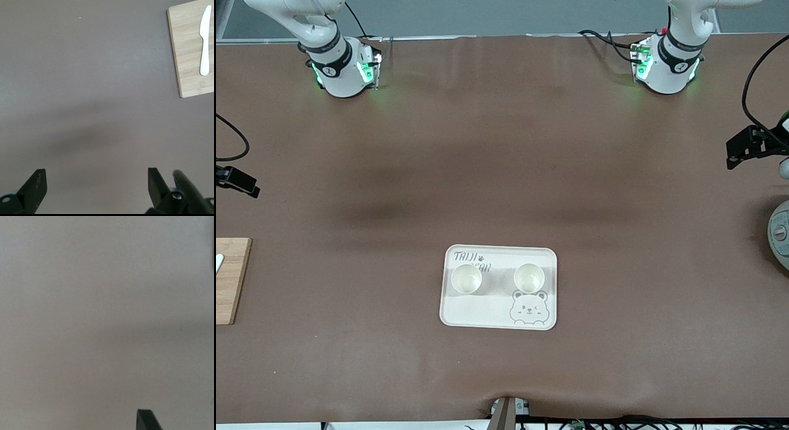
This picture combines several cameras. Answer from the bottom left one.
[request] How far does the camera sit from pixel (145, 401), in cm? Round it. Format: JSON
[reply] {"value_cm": 63}
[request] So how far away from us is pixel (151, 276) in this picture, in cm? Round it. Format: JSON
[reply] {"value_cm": 58}
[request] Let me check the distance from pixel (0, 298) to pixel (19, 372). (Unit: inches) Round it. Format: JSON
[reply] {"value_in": 6}
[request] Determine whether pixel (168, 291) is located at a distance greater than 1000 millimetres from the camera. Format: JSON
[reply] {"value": false}
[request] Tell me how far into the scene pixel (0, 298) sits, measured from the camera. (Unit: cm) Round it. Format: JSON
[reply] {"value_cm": 55}
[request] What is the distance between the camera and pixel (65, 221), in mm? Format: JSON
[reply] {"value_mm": 543}
